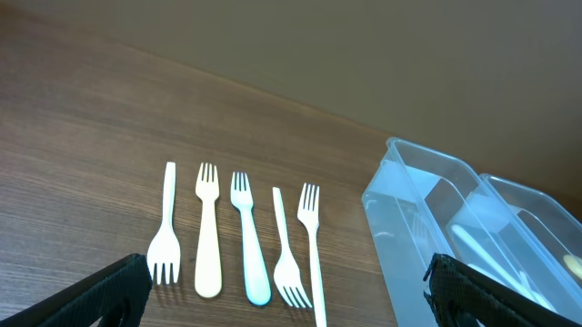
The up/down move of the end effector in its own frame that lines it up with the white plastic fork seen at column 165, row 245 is 10.6 cm down.
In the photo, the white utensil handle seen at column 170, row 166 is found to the left of the gripper.
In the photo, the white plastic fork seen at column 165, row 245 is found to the left of the gripper.
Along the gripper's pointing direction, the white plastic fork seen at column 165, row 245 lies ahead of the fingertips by 13.0 cm.
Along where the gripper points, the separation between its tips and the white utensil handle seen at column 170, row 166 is 23.4 cm.
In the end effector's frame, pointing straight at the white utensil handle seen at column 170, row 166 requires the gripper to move down.
